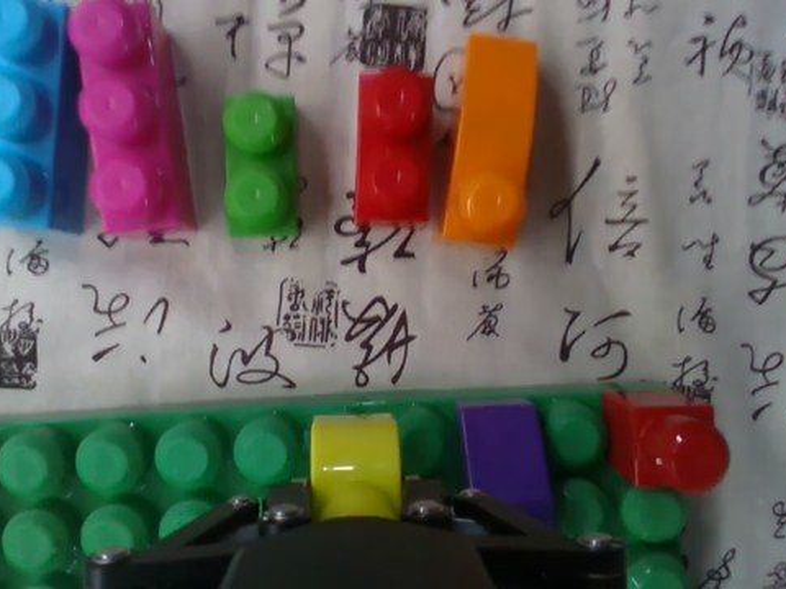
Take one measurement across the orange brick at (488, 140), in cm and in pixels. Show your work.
Actual size ≈ 3.1 cm
Edge pixels: (457, 136), (530, 146)
Size in the image = √((530 - 457)² + (146 - 136)²) = 74 px
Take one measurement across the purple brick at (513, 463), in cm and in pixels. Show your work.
Actual size ≈ 3.1 cm
Edge pixels: (465, 469), (543, 460)
Size in the image = √((543 - 465)² + (469 - 460)²) = 79 px
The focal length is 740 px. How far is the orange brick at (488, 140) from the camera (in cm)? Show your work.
Depth = focal length × actual size / size in the image = 740 × 3.1 / 74 = 31.0 cm
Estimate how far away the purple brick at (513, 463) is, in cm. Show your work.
Depth = focal length × actual size / size in the image = 740 × 3.1 / 79 = 29.0 cm
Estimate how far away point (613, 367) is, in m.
0.339
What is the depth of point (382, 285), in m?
0.338
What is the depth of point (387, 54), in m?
0.341
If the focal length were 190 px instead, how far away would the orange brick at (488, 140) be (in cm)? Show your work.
Depth = focal length × actual size / size in the image = 190 × 3.1 / 74 = 8.0 cm
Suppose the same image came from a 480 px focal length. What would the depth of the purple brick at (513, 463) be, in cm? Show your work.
Depth = focal length × actual size / size in the image = 480 × 3.1 / 79 = 18.8 cm
